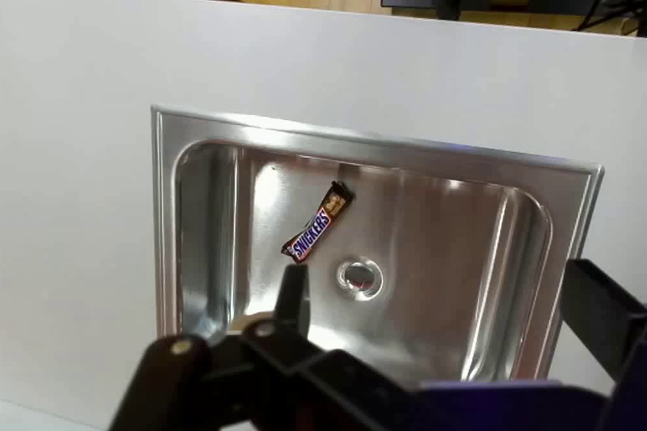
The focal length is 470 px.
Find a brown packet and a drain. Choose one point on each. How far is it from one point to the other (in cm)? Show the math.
Brown packet: pixel (318, 222), depth ≈ 63.8 cm
Drain: pixel (358, 275), depth ≈ 65.8 cm
Gap across the image ≈ 9.1 cm
Depth gap = 65.8 − 63.8 = 2.0 cm
Distance = √(gap across the image² + depth gap²) = √(9.1² + 2.0²) = 9.3 cm
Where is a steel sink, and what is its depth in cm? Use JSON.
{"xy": [167, 226], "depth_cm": 57.4}
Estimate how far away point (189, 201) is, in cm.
58.3
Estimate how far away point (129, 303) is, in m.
0.627
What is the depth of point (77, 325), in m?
0.660
